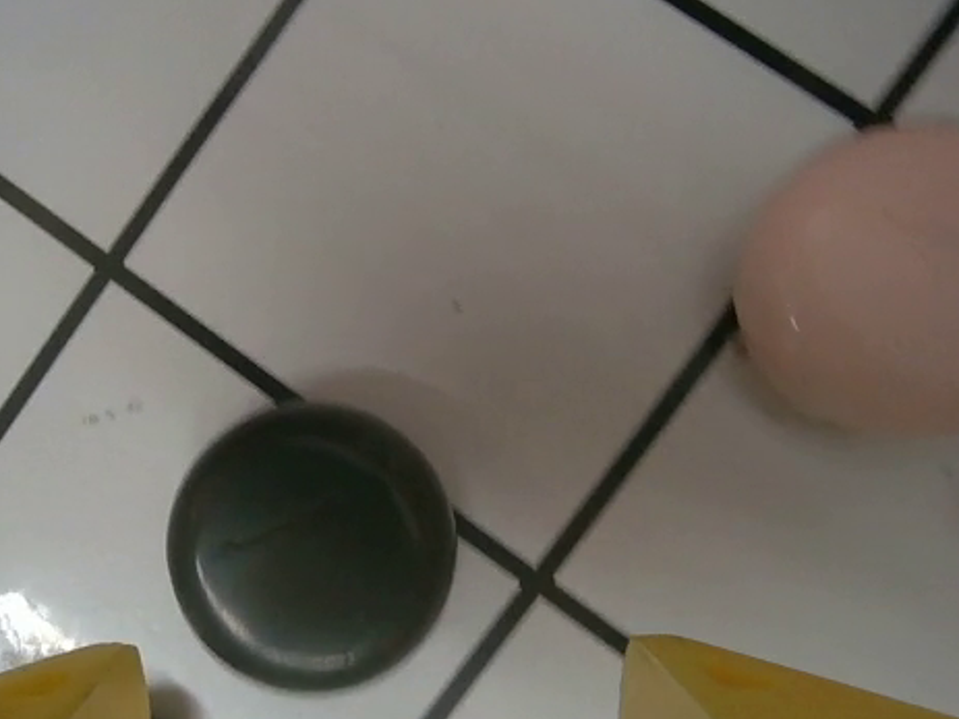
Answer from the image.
> Does the black disc at x=309, y=543 sit on the left-hand side of the gripper in this picture?
Yes
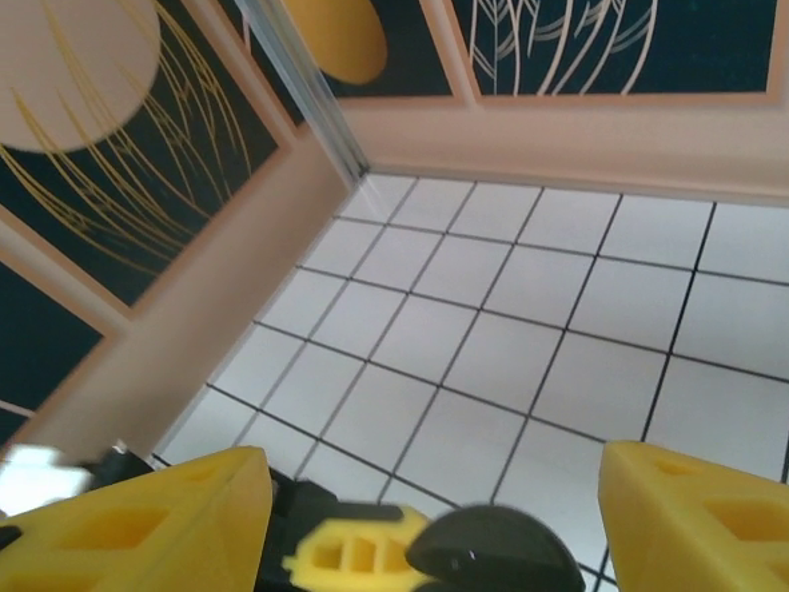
> Does the open lid sit on the left-hand side of the gripper in this picture?
No
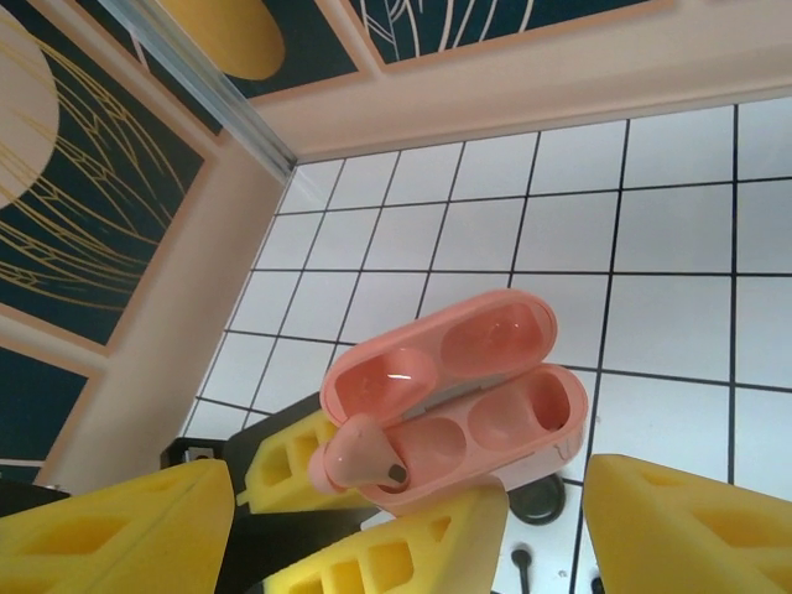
> Does the pink earbud at x=359, y=457 sit on the left-hand side of the gripper in this picture?
Yes
